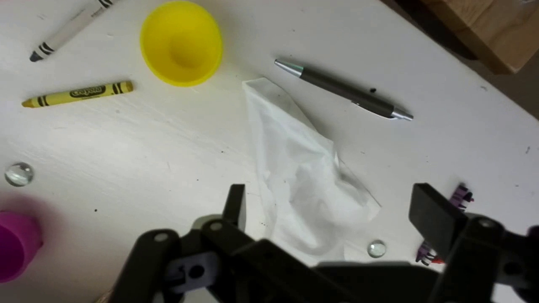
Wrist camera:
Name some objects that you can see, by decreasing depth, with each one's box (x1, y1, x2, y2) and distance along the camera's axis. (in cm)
1. clear glass bead: [367, 240, 387, 258]; 32.4 cm
2. wooden block: [421, 0, 539, 74]; 32.3 cm
3. white cloth: [243, 78, 380, 265]; 30.5 cm
4. black pen: [275, 60, 414, 121]; 27.8 cm
5. clear glass bead: [5, 162, 34, 187]; 27.1 cm
6. yellow crayon: [22, 81, 133, 108]; 25.6 cm
7. yellow cup: [140, 1, 223, 87]; 25.4 cm
8. pink cup: [0, 212, 43, 283]; 25.1 cm

